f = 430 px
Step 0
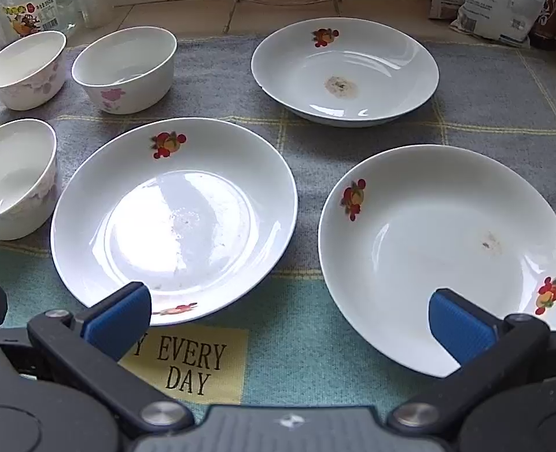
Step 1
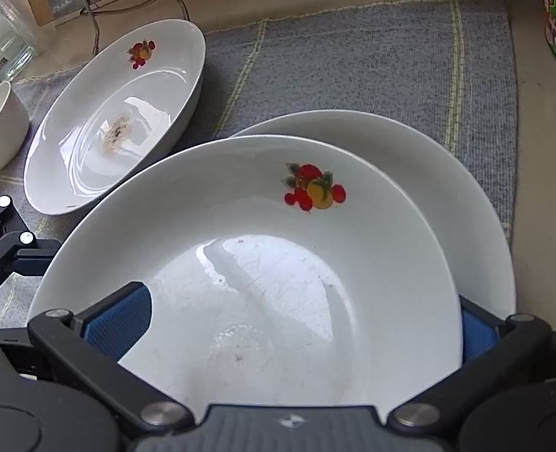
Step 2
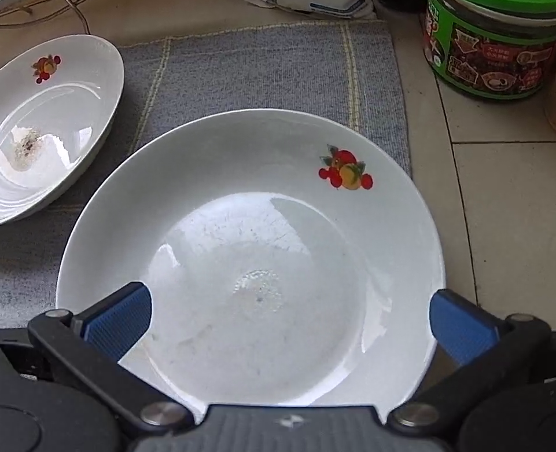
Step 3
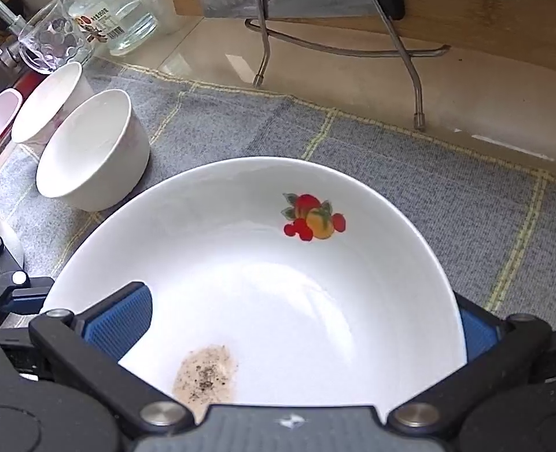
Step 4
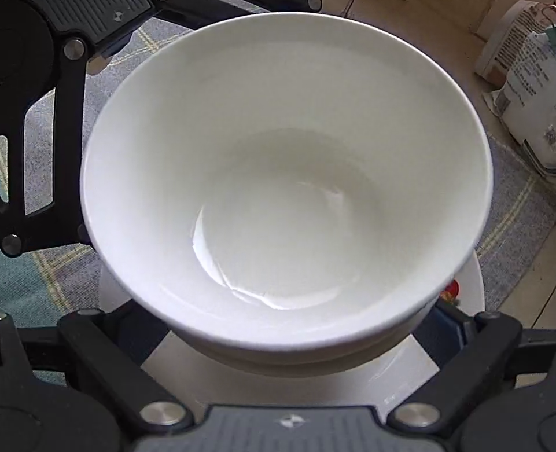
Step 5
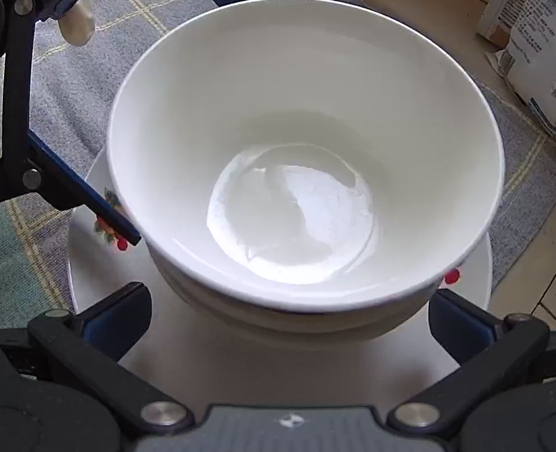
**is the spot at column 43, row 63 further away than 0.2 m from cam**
Yes

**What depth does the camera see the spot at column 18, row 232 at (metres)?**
Approximately 0.210 m

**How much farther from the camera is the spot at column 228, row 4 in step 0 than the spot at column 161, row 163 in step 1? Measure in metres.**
0.363 m

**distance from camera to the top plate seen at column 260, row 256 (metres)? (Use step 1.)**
Approximately 0.168 m

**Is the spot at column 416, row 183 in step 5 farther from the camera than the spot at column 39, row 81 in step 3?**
No

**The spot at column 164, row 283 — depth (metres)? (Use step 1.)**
Approximately 0.178 m

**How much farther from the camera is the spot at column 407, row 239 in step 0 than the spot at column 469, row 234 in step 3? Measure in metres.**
0.090 m

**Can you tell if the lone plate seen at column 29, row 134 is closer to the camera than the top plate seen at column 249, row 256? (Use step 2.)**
No

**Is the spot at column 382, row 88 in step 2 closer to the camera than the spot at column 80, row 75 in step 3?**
Yes

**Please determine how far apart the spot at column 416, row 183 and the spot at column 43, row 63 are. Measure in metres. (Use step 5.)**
Approximately 0.288 m

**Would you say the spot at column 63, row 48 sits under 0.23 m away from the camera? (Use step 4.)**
Yes

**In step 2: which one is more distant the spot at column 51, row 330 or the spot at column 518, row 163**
The spot at column 518, row 163

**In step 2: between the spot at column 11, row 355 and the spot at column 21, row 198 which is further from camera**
The spot at column 21, row 198

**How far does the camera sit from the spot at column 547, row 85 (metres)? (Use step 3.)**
Approximately 0.224 m

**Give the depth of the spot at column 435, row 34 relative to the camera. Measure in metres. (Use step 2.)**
Approximately 0.241 m

